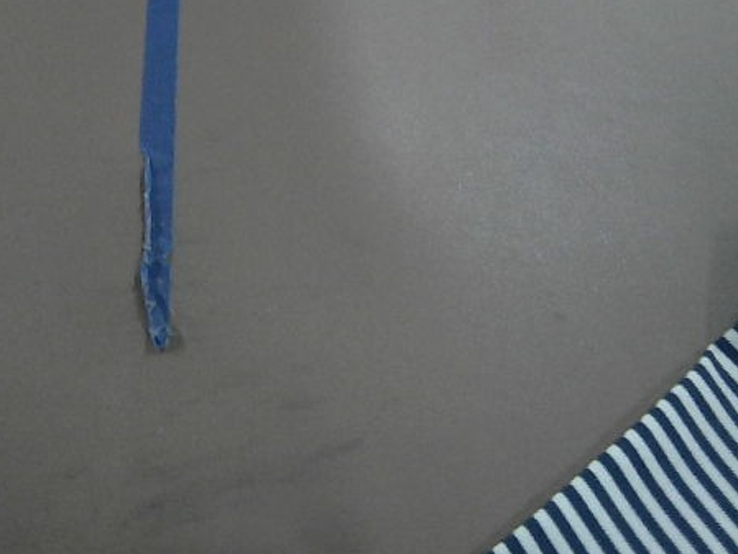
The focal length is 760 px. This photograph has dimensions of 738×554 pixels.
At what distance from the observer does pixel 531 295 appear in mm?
207

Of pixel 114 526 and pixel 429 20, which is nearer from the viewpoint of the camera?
pixel 114 526

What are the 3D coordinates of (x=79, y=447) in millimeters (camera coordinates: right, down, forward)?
(-66, 39, 172)

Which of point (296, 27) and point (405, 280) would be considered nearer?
point (405, 280)

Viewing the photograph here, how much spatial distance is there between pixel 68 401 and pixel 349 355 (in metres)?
0.068

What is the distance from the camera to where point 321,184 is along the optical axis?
21.3 cm

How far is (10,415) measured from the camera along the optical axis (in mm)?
174

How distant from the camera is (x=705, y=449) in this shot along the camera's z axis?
7.65 inches

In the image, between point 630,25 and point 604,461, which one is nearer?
point 604,461

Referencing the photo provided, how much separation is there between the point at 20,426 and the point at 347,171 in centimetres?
10.7

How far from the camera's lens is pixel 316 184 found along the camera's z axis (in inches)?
8.39

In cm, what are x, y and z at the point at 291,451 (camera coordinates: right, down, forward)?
(-1.8, 4.1, 17.9)

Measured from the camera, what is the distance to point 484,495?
7.15 inches

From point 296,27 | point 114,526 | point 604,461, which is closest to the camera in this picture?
point 114,526

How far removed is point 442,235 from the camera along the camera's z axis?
21.1cm

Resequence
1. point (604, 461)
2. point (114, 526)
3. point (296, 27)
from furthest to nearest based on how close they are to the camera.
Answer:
point (296, 27), point (604, 461), point (114, 526)

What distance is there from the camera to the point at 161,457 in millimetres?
174

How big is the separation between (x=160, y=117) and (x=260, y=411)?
9.2cm

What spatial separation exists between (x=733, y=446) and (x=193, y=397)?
13.4 cm

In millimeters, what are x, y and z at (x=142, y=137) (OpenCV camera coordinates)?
(-64, -40, 212)

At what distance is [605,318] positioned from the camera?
0.207 metres

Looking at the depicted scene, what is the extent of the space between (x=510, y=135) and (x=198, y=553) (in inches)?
5.69

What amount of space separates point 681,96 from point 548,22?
4.9 centimetres
